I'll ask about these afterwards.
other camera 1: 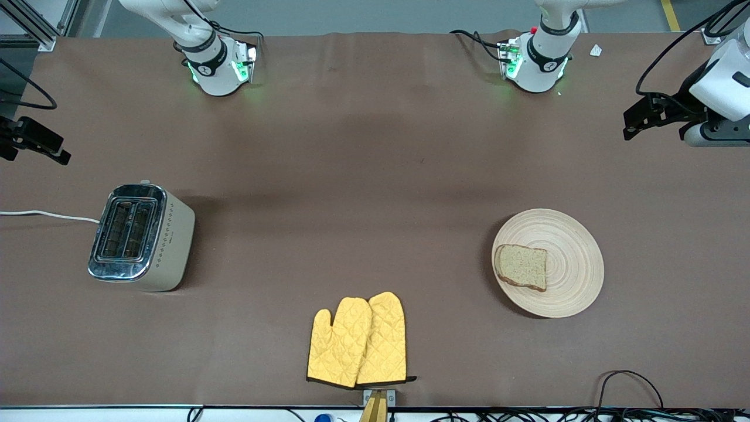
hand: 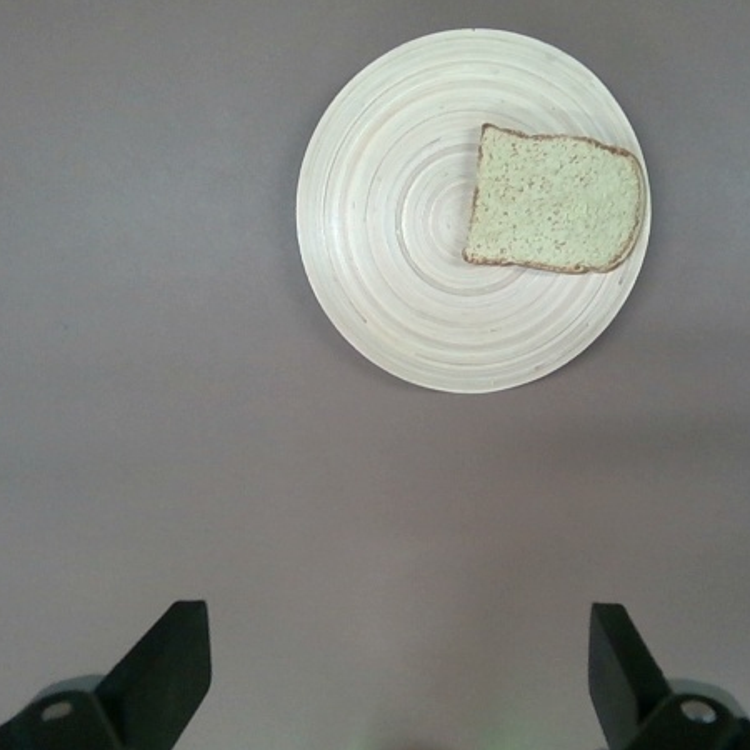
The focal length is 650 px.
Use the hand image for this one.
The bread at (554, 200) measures 0.141 metres across.
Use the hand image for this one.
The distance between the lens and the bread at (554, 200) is 0.542 metres.
